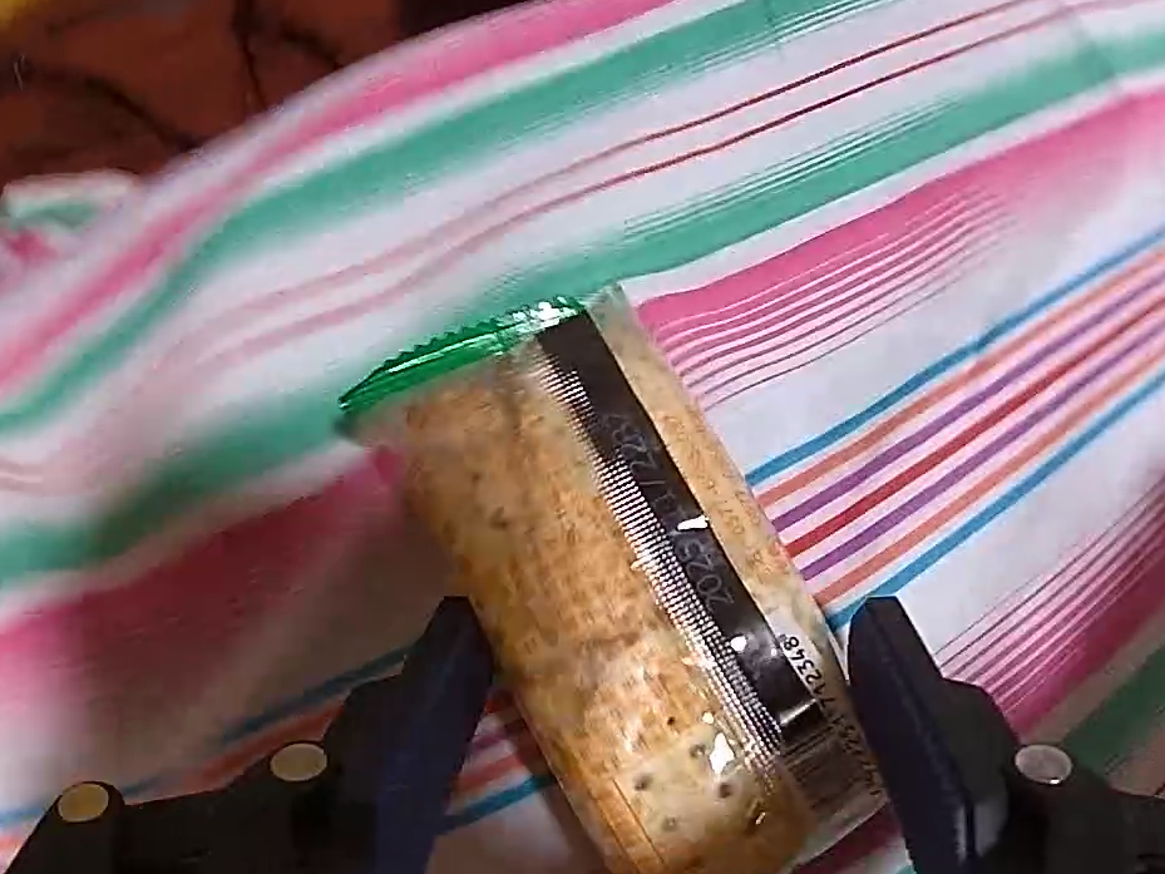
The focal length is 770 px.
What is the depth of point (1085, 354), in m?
0.15
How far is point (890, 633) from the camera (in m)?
0.10
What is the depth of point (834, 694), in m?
0.11
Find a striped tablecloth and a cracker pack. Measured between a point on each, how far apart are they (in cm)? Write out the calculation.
Striped tablecloth: pixel (1061, 232), depth ~ 16.2 cm
Cracker pack: pixel (610, 598), depth ~ 10.7 cm
Gap in the image plane ~ 12.2 cm
Depth gap = 16.2 - 10.7 = 5.5 cm
Distance = sqrt(gap in the image plane**2 + depth gap**2) = sqrt(12.2**2 + 5.5**2) = 13.4 cm
